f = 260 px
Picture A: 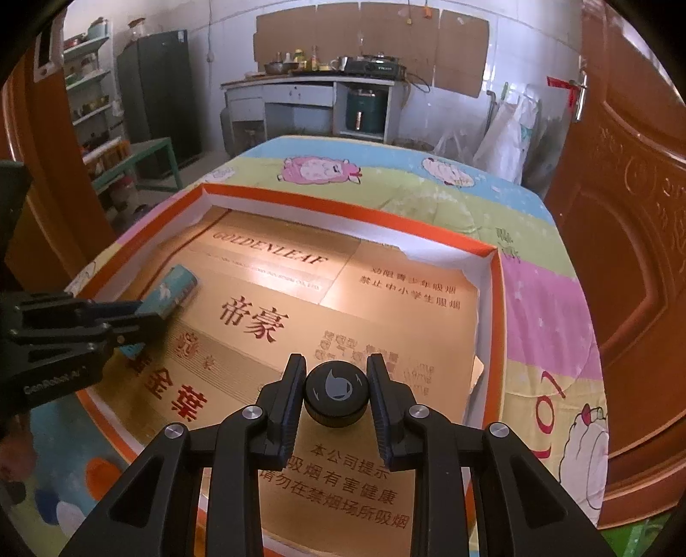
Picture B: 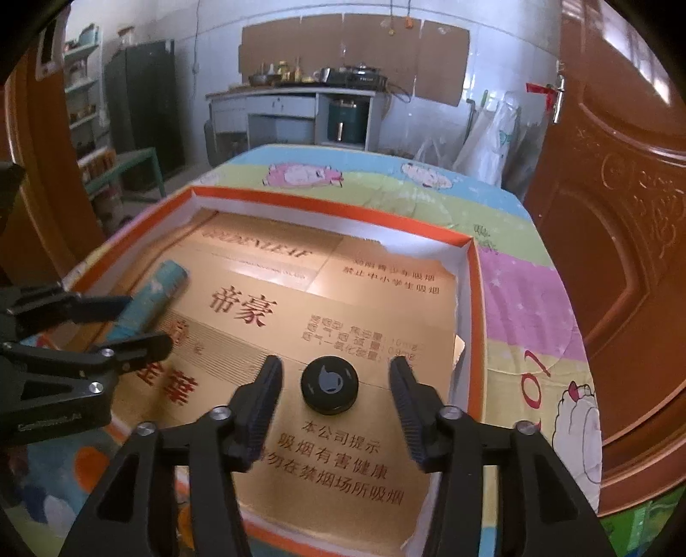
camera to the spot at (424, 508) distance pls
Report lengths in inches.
3.6
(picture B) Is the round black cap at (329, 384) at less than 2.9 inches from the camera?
no
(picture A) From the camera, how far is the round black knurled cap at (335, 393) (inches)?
4.2
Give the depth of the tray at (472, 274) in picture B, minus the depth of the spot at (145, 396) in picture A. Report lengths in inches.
1.9
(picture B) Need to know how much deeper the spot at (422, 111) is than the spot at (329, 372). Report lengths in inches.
52.2
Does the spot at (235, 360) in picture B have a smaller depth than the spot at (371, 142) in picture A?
yes
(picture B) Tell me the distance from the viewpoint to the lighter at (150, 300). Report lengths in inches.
6.1
